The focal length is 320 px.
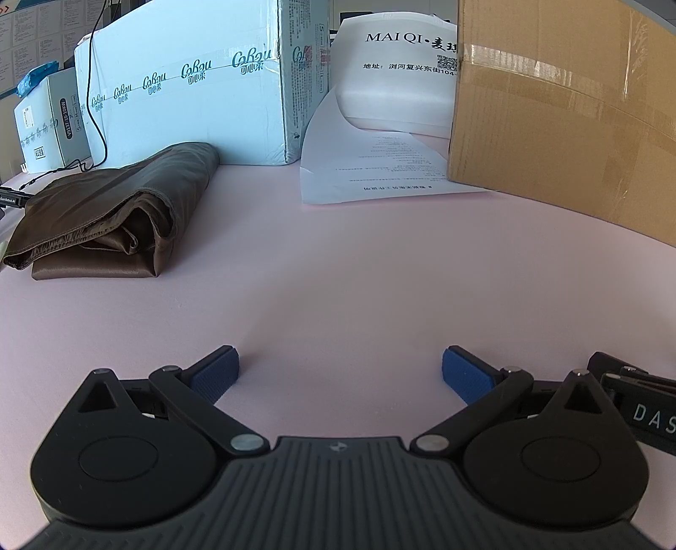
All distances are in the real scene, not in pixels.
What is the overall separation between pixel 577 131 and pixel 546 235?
13.1 centimetres

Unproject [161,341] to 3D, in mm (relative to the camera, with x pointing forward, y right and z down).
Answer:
(163, -105, 38)

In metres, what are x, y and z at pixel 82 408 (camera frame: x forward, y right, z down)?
(0.061, -0.072, 0.037)

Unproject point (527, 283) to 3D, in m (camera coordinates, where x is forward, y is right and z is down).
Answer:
(0.205, 0.139, 0.005)

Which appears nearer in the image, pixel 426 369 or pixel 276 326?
pixel 426 369

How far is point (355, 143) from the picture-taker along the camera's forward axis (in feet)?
1.425

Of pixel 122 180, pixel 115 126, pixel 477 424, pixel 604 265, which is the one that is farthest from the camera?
pixel 115 126

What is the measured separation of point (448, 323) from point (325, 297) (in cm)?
7.7

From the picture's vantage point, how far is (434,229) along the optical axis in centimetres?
25.8

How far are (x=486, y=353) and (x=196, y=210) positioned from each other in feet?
0.931

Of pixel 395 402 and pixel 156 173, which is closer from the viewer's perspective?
pixel 395 402

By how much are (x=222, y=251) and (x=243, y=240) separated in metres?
0.019

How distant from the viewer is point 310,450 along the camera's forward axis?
59 mm

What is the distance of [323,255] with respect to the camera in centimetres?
23.1

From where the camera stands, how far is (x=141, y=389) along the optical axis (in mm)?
80

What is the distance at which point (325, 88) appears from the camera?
414 millimetres

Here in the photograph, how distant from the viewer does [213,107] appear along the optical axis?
0.351m

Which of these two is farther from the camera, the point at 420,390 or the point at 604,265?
the point at 604,265

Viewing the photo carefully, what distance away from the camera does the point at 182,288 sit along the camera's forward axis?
20.0 cm

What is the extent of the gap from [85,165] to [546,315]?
867 mm

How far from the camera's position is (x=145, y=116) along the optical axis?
38.2 centimetres

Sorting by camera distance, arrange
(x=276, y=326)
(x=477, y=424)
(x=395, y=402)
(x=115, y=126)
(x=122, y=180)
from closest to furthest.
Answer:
(x=477, y=424)
(x=395, y=402)
(x=276, y=326)
(x=122, y=180)
(x=115, y=126)

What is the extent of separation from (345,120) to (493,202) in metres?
0.305
